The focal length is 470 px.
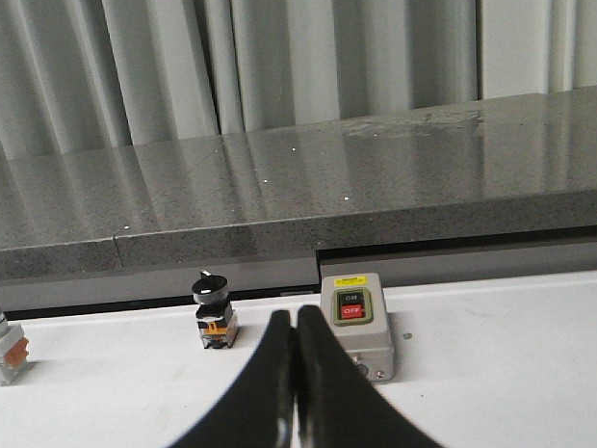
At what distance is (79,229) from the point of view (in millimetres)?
574

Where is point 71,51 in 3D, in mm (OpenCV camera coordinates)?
(-529, -402, 1102)

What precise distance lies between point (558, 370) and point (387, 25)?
2.823 ft

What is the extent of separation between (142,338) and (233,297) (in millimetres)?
109

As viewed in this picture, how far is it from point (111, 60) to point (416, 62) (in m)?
0.70

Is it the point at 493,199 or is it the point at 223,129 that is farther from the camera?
the point at 223,129

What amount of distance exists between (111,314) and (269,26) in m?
0.75

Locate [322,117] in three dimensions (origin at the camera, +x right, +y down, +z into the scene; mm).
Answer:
(56, -252, 1116)

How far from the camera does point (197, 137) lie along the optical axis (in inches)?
44.28

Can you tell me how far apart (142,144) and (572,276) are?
0.96 m

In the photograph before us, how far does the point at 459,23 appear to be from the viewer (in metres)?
1.00

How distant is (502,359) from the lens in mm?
397

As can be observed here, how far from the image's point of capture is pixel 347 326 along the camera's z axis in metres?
0.39

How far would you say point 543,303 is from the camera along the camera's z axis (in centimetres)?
46.3

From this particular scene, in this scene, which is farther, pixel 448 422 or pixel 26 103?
pixel 26 103

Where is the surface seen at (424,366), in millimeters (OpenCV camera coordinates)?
(105, 119, 403)

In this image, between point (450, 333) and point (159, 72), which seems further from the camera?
point (159, 72)

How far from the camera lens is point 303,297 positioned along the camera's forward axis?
537 mm

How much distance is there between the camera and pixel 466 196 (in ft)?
1.63

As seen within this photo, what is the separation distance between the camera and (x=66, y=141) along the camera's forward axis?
3.828 ft

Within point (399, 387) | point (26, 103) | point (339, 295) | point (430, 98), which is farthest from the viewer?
point (26, 103)

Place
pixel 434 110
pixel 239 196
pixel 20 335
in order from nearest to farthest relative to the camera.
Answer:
pixel 20 335 → pixel 239 196 → pixel 434 110

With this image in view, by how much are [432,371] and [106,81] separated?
100.7cm
